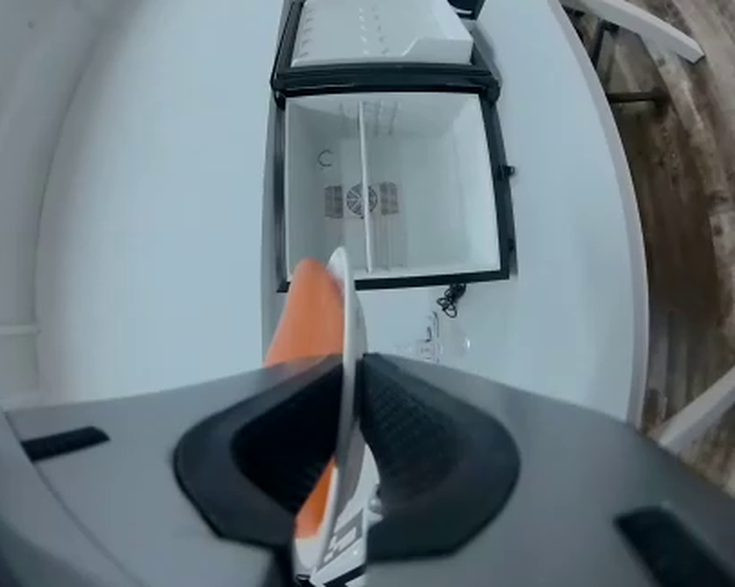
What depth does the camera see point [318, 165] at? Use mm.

673 millimeters

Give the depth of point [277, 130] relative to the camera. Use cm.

46.8 centimeters

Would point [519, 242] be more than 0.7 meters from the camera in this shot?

nope

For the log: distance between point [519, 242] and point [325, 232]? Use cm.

46.5 centimeters

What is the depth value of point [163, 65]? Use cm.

101.3 centimeters

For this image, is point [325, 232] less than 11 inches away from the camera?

nope

